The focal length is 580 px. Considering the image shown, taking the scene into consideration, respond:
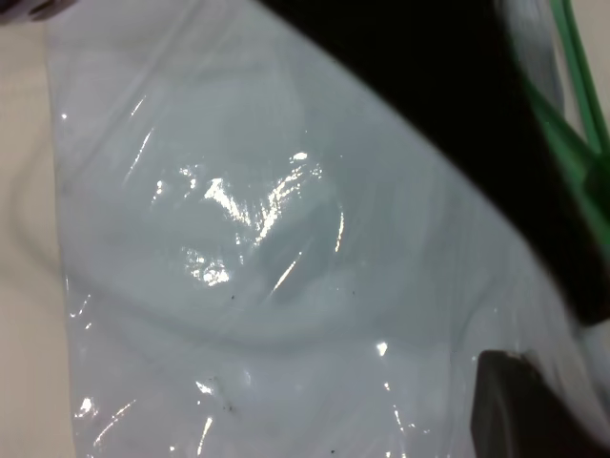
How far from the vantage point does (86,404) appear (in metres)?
0.220

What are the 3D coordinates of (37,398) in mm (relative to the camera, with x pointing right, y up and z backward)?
(-101, -63, -225)

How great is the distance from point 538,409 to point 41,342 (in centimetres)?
19.4

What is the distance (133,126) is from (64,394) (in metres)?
0.115

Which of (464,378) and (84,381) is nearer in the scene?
(464,378)

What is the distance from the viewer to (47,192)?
0.840 ft

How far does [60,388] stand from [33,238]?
0.067 m

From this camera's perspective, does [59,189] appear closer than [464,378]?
No

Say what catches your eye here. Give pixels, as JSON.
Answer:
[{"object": "bag", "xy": [237, 286]}, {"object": "zipper", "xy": [562, 143]}]

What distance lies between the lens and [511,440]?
0.299 ft

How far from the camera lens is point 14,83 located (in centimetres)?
28.2

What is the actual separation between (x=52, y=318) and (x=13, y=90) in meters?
0.119

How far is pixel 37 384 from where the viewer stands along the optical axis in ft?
0.745

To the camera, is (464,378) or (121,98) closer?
(464,378)

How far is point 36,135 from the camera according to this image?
0.268 metres

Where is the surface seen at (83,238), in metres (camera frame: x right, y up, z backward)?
(-0.090, -0.002, -0.243)

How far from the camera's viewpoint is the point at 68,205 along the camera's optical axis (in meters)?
0.250

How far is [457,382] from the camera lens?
16.3 cm
